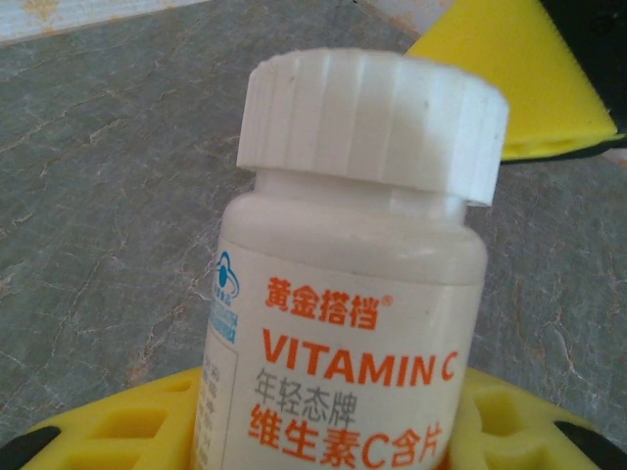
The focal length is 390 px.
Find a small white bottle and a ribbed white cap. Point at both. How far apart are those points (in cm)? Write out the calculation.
Small white bottle: pixel (351, 266), depth: about 5.0 cm
Ribbed white cap: pixel (388, 117), depth: about 4.9 cm
Offset across the image: about 2.0 cm
Depth offset = 5.0 - 4.9 = 0.1 cm
Total distance = sqrt(offset across the image^2 + depth offset^2) = sqrt(2.0^2 + 0.1^2) = 2.0 cm
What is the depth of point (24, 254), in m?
0.251
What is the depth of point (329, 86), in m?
0.050
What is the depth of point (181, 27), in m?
0.454
